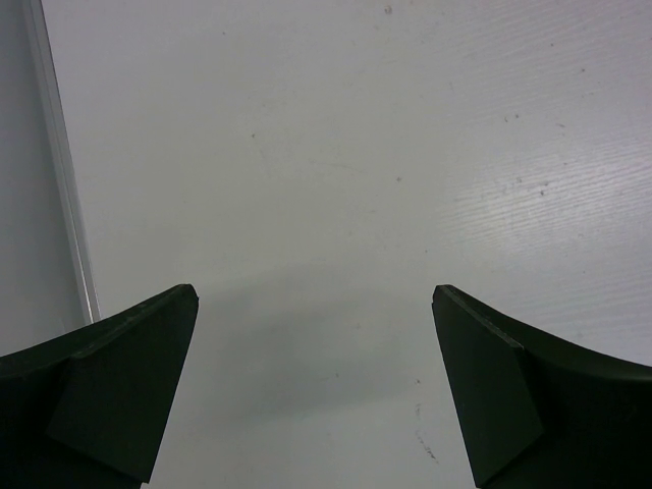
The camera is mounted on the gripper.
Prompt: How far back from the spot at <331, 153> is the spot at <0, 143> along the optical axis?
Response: The spot at <0, 143> is farther from the camera than the spot at <331, 153> by 3.2 inches.

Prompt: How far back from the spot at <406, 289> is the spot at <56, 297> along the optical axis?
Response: The spot at <56, 297> is farther from the camera than the spot at <406, 289> by 3.9 inches.

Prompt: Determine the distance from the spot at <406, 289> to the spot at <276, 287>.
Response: The distance from the spot at <406, 289> to the spot at <276, 287> is 4.0 inches.

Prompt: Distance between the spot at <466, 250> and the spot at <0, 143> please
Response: distance from the spot at <466, 250> to the spot at <0, 143> is roughly 17.7 inches

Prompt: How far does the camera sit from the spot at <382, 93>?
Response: Seen from the camera, the spot at <382, 93> lies at a depth of 11.8 inches.

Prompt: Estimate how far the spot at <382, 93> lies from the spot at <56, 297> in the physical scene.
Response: Between the spot at <56, 297> and the spot at <382, 93>, the distance is 14.6 inches.

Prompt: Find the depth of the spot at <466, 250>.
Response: The distance from the camera to the spot at <466, 250> is 11.4 inches.

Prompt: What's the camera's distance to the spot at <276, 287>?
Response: The picture puts the spot at <276, 287> at a depth of 12.5 inches.

